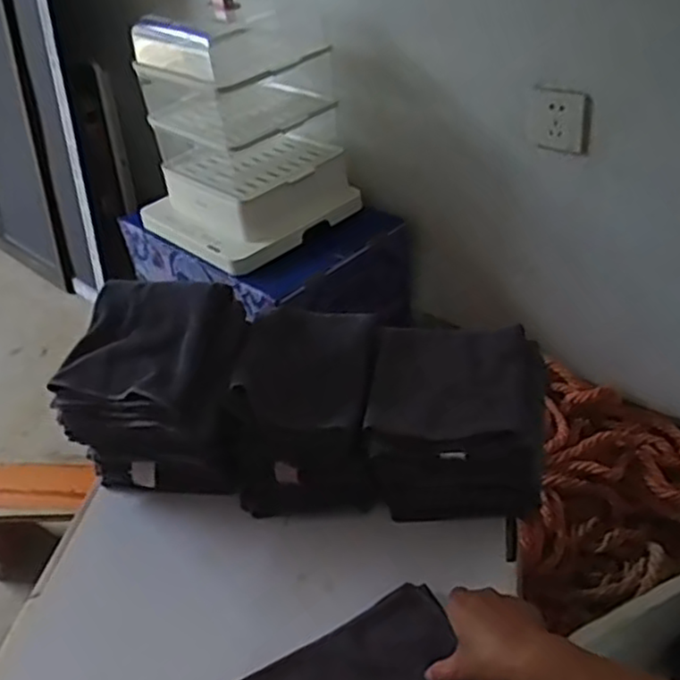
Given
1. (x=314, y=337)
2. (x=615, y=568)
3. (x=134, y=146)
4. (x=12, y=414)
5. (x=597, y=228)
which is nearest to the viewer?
(x=314, y=337)

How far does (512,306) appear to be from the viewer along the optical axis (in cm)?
158.7

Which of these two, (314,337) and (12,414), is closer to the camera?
(314,337)

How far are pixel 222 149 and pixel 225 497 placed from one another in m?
0.719

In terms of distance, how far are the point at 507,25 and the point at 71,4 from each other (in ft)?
4.173

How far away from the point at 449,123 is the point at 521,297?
437 millimetres

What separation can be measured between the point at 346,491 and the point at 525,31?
83.6 centimetres

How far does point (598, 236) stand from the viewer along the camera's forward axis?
1293mm

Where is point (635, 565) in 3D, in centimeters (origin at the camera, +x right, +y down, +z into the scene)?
(46.2, 35.2, 109.1)

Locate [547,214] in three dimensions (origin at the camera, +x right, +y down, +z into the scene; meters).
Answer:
(0.384, -0.233, 1.319)

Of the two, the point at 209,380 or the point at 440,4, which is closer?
the point at 209,380

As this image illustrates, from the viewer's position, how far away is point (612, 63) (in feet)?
3.461

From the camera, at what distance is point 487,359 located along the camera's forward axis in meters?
0.760

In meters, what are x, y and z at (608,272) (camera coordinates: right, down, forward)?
(0.509, -0.127, 1.345)

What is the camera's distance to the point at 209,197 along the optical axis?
4.530 ft

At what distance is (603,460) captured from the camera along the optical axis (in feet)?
3.709

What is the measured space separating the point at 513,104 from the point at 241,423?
0.789 metres

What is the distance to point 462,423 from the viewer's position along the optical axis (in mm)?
716

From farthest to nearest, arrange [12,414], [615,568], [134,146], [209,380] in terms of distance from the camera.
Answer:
1. [134,146]
2. [12,414]
3. [615,568]
4. [209,380]

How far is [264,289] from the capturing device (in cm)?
128.4

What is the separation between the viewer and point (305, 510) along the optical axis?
0.798 meters

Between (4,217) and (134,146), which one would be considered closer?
(134,146)

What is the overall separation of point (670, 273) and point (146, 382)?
946 mm
